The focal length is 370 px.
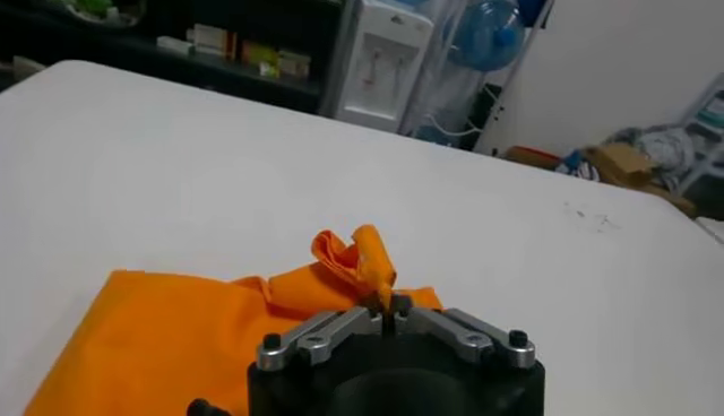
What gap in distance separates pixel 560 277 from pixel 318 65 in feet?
5.329

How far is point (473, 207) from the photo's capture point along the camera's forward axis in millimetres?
559

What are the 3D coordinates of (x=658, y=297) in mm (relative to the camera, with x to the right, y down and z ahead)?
(405, 119, 507)

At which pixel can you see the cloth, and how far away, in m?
(147, 338), 0.239 m

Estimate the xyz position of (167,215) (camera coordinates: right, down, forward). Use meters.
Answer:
(-0.197, 0.004, 0.368)

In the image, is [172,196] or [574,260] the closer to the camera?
[172,196]

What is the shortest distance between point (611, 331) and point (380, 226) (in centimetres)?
29.0

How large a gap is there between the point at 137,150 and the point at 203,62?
52.35 inches

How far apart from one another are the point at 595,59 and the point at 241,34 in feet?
6.004

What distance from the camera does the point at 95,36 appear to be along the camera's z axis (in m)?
1.448

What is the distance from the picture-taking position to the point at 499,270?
0.451 meters

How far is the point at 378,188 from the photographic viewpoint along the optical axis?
52.1cm

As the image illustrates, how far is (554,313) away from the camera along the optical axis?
1.367 feet

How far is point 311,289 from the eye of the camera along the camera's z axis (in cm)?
29.0

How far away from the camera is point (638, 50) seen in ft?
6.434

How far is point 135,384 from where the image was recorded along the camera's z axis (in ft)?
0.718

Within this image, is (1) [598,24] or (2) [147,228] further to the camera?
(1) [598,24]

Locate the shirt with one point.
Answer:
(361, 259)

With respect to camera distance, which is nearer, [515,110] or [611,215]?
[611,215]
